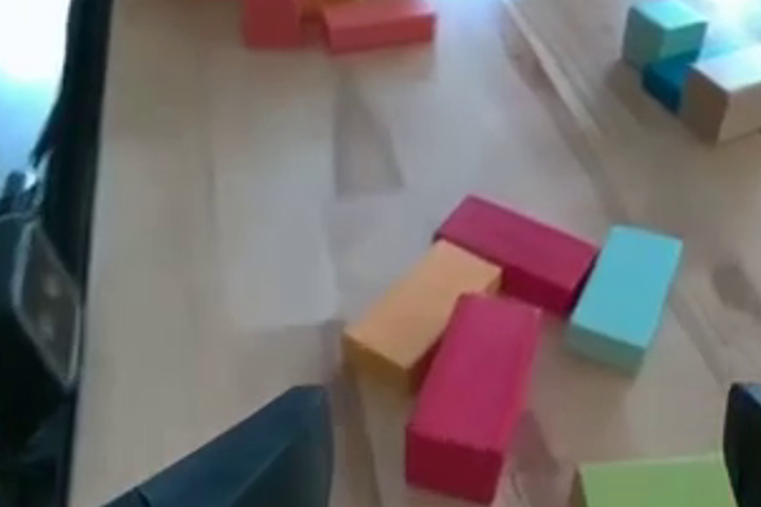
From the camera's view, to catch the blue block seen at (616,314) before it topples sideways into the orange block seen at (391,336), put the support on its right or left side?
left
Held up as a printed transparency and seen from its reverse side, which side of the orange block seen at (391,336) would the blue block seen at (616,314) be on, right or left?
left
